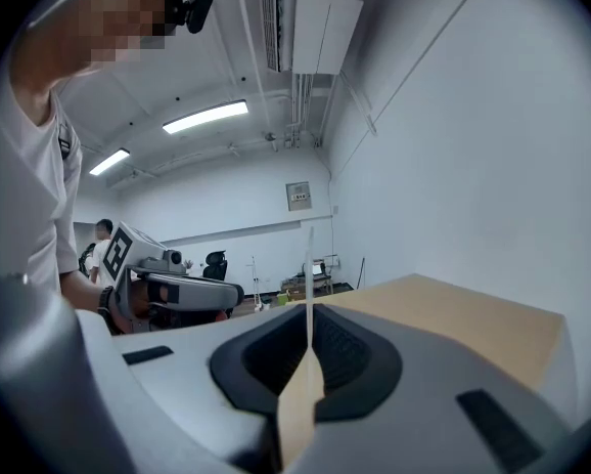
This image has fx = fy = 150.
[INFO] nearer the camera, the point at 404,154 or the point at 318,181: the point at 404,154
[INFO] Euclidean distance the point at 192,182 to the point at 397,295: 12.9 ft
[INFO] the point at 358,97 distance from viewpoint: 4.0 ft
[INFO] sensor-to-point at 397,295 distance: 2.5 ft
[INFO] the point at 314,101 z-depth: 6.4 ft
